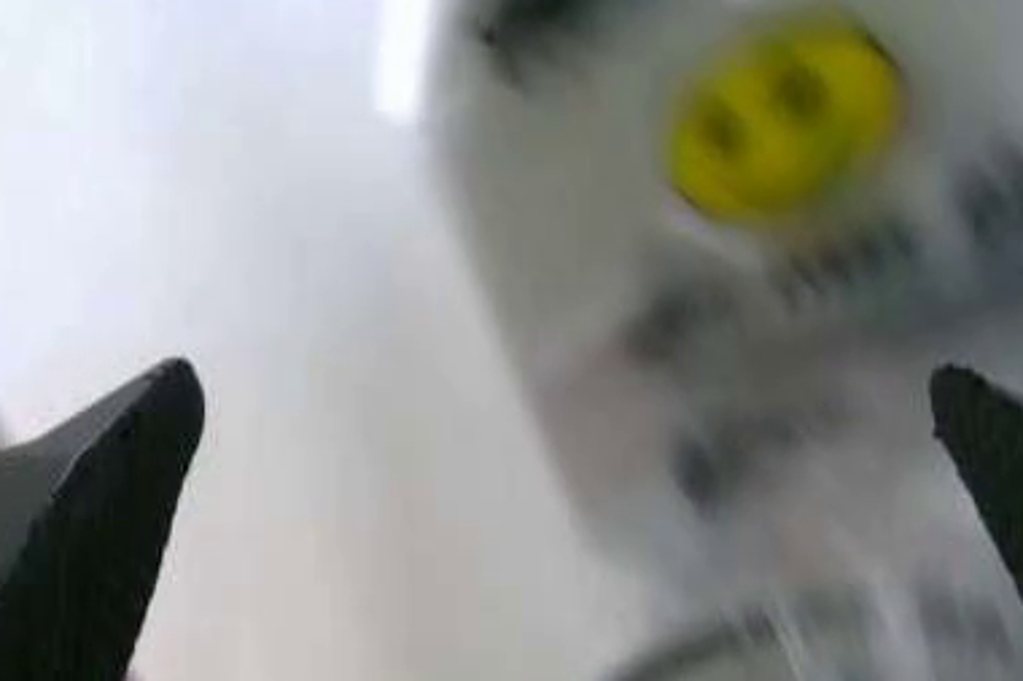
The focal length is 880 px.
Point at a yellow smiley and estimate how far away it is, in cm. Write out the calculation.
Pixel: (792, 114)
Opposite edges: (677, 185), (887, 54)
Size in pixels = √((887 - 677)² + (185 - 54)²) = 248 px
Physical size ≈ 10.0 cm
Distance from the camera = focal length · physical size / size in pixels = 880 · 10.0 / 248 = 35.5 cm
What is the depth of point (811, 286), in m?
0.392
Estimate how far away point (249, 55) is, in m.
0.540
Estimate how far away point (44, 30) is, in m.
0.612
